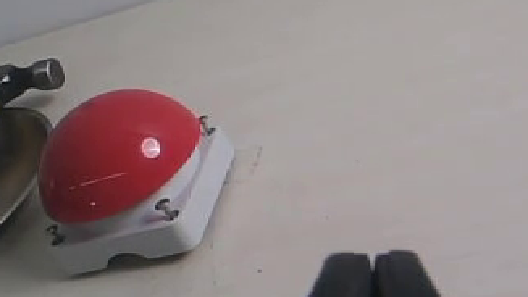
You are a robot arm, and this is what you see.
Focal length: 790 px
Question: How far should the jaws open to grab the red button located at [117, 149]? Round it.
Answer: 9 cm.

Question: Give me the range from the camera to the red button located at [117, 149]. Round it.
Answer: 42 cm.

